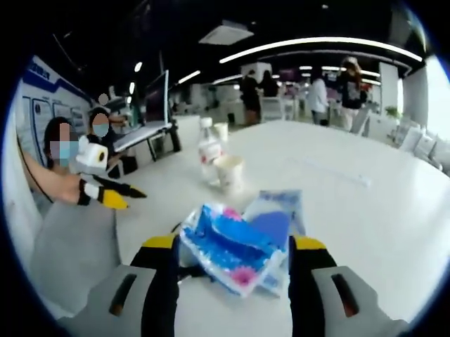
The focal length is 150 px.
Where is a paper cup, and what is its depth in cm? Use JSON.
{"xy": [228, 165], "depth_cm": 34.8}
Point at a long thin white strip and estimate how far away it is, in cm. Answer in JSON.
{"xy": [360, 179], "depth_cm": 32.8}
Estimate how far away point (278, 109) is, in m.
2.521
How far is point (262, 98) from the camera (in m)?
2.591
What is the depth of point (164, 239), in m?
0.090
